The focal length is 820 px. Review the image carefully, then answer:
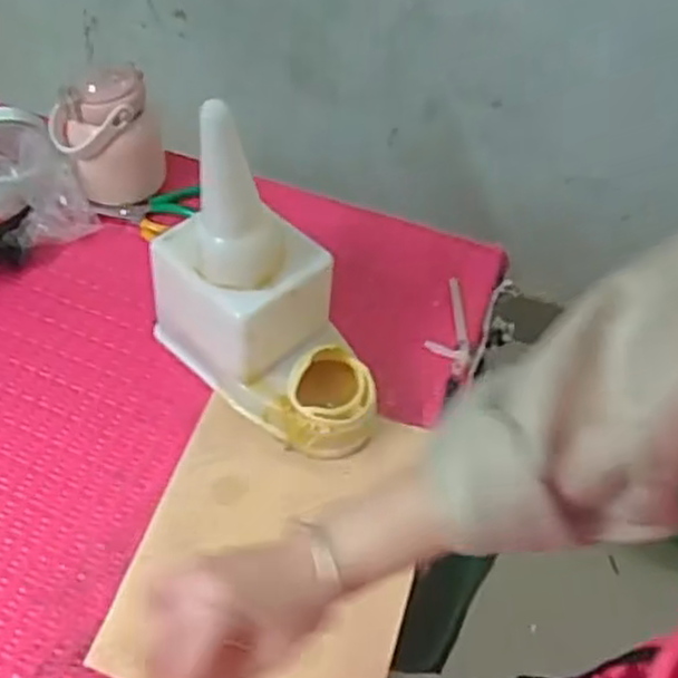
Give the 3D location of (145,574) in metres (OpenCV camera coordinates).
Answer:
(-0.142, 0.174, 0.585)

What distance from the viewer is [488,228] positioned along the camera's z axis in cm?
154.5

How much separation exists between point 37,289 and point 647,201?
3.654ft

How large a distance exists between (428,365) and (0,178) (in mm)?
466

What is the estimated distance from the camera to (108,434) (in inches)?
26.46

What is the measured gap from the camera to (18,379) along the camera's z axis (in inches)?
27.55

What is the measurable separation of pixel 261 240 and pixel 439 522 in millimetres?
272

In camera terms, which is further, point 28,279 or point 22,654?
point 28,279

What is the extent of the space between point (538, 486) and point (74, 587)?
35.9cm

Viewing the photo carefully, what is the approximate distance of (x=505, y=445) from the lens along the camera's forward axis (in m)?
0.407

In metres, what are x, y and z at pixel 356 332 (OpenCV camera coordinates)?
(0.014, -0.005, 0.755)

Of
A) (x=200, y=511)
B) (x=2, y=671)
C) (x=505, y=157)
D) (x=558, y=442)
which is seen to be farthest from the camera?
(x=505, y=157)

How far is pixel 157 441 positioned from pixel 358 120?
38.74 inches

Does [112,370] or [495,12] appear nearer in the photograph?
[112,370]

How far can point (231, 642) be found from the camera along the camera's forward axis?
0.376m

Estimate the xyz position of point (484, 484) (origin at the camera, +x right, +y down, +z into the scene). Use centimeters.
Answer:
(7.0, 7.2, 41.0)

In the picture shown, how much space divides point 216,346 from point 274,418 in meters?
0.077

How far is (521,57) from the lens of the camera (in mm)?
1307

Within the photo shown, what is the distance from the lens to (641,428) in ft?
1.184

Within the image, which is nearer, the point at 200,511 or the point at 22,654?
the point at 22,654

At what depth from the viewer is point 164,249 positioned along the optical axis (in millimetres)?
644

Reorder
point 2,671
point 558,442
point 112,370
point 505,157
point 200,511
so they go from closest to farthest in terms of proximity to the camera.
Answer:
point 558,442 < point 2,671 < point 200,511 < point 112,370 < point 505,157

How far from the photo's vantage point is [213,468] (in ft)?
2.150
